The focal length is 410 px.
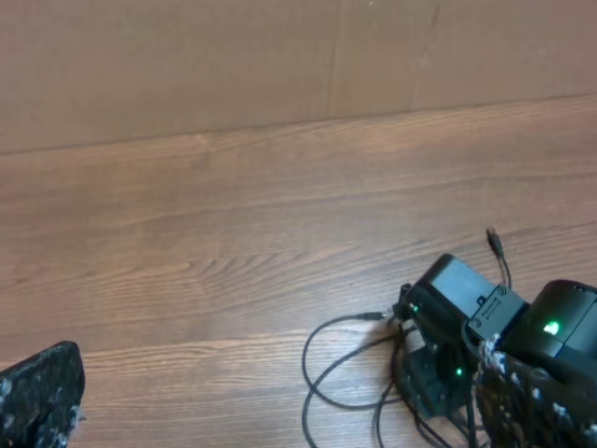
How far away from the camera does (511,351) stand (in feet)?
0.954

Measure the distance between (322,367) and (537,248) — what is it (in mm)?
375

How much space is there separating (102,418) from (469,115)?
0.766 metres

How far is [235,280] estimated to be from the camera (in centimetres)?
60.8

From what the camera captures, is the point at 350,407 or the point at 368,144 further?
the point at 368,144

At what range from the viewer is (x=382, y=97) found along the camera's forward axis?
717 mm

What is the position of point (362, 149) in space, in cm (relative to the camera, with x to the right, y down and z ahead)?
(11.2, -13.0, 71.6)

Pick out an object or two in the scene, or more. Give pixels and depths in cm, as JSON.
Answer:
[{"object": "plain tan wall panel", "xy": [198, 57], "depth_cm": 60.5}]

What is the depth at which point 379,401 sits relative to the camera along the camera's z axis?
52.8cm

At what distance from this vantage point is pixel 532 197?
666 millimetres

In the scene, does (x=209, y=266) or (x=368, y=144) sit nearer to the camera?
(x=209, y=266)

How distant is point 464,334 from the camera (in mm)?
349

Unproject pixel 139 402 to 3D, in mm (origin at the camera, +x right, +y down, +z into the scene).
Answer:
(-212, 239, 531)

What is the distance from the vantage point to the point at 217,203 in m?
0.671

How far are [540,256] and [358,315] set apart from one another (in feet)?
0.959

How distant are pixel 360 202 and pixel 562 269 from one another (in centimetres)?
31.5

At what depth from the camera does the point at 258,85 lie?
66.3 centimetres

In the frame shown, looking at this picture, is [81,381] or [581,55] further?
[581,55]
